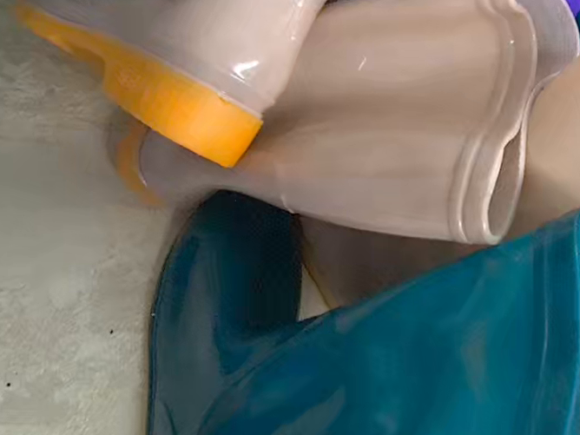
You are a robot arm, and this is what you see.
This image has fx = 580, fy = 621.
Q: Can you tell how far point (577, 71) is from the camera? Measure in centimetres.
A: 22.3
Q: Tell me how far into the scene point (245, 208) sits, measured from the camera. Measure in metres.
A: 0.386
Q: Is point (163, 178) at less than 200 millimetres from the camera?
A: No
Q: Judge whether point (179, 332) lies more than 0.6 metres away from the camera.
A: No
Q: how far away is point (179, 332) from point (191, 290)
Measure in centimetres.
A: 2.2
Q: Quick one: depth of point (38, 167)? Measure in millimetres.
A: 438
